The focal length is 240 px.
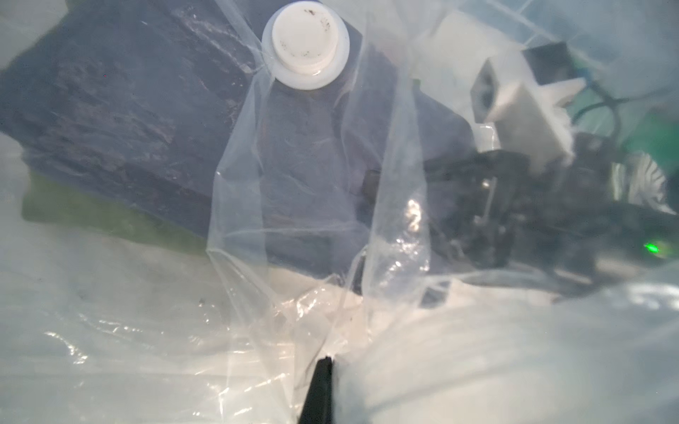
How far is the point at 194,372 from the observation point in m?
0.139

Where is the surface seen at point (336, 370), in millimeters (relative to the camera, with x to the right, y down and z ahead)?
(0, 47, 76)

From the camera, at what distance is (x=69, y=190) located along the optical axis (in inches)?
5.28

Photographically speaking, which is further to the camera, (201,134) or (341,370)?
(201,134)

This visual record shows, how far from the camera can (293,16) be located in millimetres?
181

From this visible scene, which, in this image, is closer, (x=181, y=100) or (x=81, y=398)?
(x=81, y=398)

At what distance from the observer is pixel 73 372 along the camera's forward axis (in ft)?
0.401

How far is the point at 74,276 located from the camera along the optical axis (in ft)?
0.424

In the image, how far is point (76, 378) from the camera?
12.2 centimetres

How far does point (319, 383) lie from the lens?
0.075 meters

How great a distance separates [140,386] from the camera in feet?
0.425

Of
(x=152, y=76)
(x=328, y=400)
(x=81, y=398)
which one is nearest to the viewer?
(x=328, y=400)

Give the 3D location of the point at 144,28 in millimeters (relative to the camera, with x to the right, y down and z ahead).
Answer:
(-130, -118, 160)

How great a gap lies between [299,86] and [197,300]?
152mm

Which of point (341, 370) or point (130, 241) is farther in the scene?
point (130, 241)

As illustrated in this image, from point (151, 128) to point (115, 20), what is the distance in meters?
0.075

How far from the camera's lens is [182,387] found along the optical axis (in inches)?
5.34

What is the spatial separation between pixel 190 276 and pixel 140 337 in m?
0.038

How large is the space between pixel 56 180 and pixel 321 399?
0.589 feet

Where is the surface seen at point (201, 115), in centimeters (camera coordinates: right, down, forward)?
(-9.1, -6.3, 16.0)

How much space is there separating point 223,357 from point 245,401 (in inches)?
1.11

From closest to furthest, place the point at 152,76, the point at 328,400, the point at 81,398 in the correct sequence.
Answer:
the point at 328,400 < the point at 81,398 < the point at 152,76

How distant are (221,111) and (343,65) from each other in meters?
0.099
